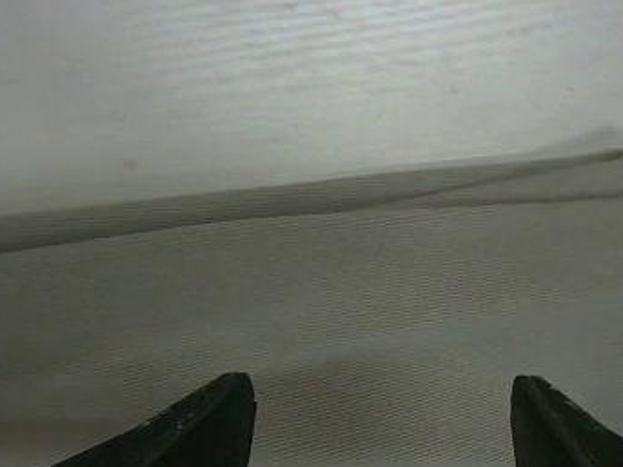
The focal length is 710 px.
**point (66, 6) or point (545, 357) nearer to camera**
point (66, 6)

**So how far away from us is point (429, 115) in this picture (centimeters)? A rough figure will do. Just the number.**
20

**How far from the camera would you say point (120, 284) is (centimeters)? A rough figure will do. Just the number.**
20

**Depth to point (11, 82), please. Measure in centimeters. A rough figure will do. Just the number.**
19

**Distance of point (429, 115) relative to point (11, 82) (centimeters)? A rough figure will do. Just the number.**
11

